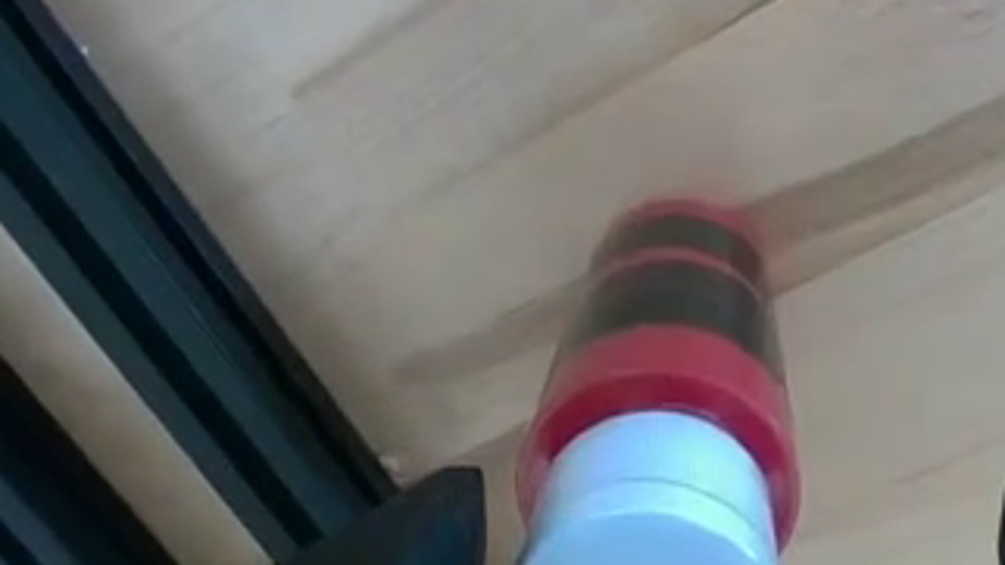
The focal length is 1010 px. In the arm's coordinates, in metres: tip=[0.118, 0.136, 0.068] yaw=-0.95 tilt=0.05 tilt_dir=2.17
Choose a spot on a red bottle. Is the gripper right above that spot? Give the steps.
Red bottle: at (660, 491)
Where the gripper would land: (739, 514)
Offset right in the image ≈ -0.008 m
Offset up in the image ≈ 0.007 m
Image right, in the arm's axes = (cos(yaw), sin(yaw)) = (cos(-0.95), sin(-0.95)) = (0.582, -0.813)
Image up, in the arm's axes = (-sin(yaw), cos(yaw)) = (0.813, 0.582)
Move = offset right · image right + offset up · image up = -0.008 · (0.582, -0.813) + 0.007 · (0.813, 0.582) = (0.001, 0.011) m
Target = tip + move = (0.118, 0.136) + (0.001, 0.011) = (0.119, 0.147) m
Length of the move = √(0.001² + 0.011²) = 0.011 m
Lined up (within 0.02 m)? 0.011 < 0.02, so yes
